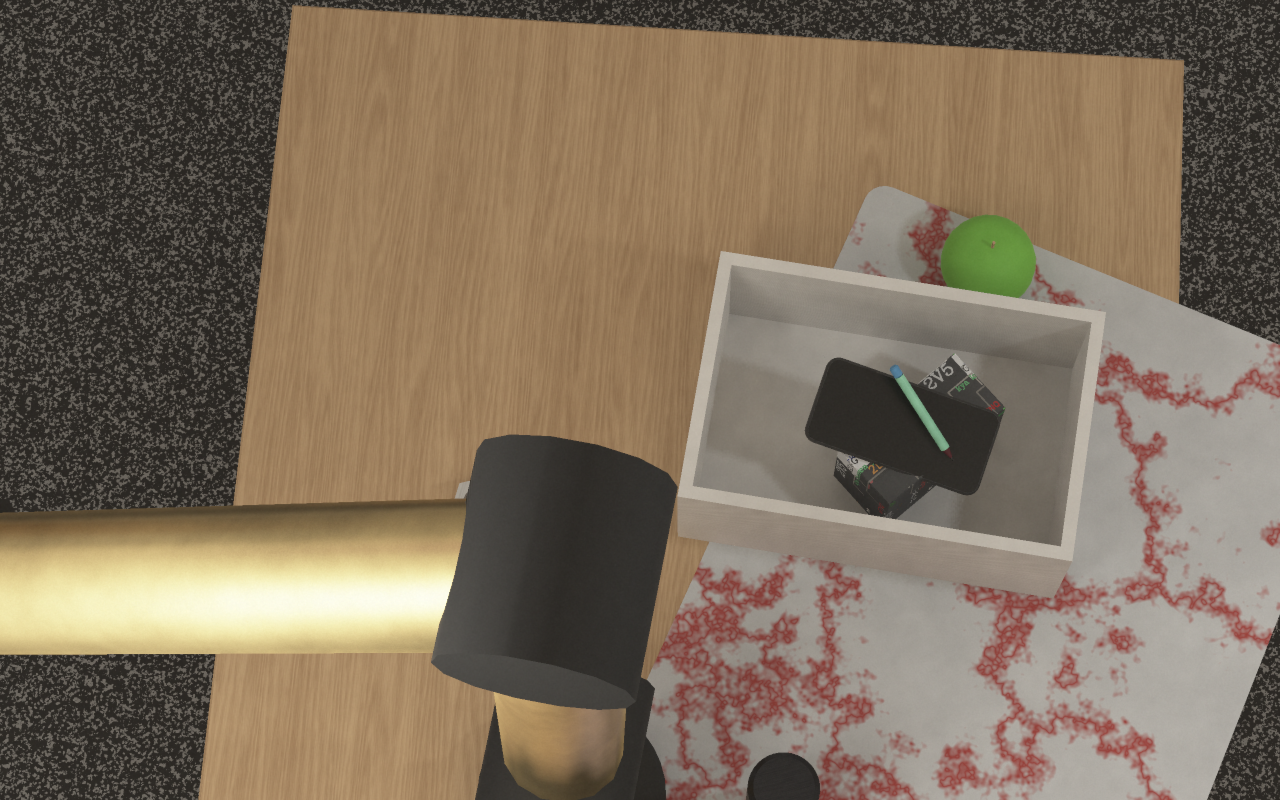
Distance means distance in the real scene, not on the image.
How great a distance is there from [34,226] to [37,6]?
260mm

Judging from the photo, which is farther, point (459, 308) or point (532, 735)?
point (459, 308)

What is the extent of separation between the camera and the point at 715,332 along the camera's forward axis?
7.443 feet

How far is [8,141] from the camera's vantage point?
126.80 inches

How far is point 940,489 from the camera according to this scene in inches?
92.53

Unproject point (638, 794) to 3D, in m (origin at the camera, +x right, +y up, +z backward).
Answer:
(-0.001, -0.301, -2.249)

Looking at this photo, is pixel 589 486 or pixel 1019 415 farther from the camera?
pixel 1019 415

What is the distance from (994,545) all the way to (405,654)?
471 millimetres

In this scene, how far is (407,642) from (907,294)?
0.797 metres

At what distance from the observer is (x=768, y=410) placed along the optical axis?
2.372m

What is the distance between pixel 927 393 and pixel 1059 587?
0.639 feet

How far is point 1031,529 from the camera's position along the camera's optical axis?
234.0cm

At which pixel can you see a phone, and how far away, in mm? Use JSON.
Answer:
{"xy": [896, 431], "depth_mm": 2274}

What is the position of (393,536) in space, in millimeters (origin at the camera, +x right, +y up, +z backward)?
(-132, -73, -1576)

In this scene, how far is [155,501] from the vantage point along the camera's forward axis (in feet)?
10.163

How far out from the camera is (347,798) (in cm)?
228.8

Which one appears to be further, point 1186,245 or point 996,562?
point 1186,245

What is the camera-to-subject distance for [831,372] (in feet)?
7.454
